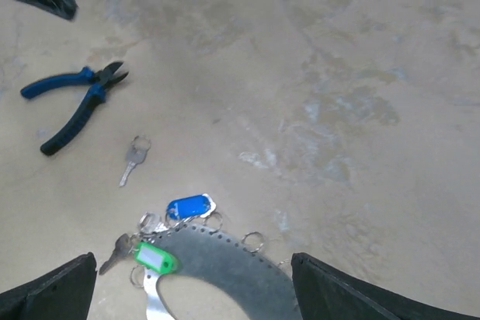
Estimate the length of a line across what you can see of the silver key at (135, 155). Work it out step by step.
Actual size ≈ 6.6 cm
Endpoints: (121, 186), (144, 137)
Size in the image = sqrt((144 - 121)^2 + (186 - 137)^2) = 54 px
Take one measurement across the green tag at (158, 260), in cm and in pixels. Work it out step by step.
Actual size ≈ 4.9 cm
Endpoints: (135, 249), (176, 269)
Size in the image = sqrt((176 - 135)^2 + (269 - 249)^2) = 46 px
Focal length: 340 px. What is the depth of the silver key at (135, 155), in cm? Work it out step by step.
Distance from the camera = focal length * actual size / size in the image = 340 * 6.6 / 54 = 41.6 cm
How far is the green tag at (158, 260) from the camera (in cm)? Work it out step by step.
Distance from the camera = focal length * actual size / size in the image = 340 * 4.9 / 46 = 36.2 cm
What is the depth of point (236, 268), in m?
0.337
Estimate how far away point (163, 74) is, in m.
0.433
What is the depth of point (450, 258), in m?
0.305
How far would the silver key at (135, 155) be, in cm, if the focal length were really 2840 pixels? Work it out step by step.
Distance from the camera = focal length * actual size / size in the image = 2840 * 6.6 / 54 = 347.1 cm
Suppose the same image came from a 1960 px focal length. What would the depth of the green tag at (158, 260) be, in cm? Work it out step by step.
Distance from the camera = focal length * actual size / size in the image = 1960 * 4.9 / 46 = 208.8 cm
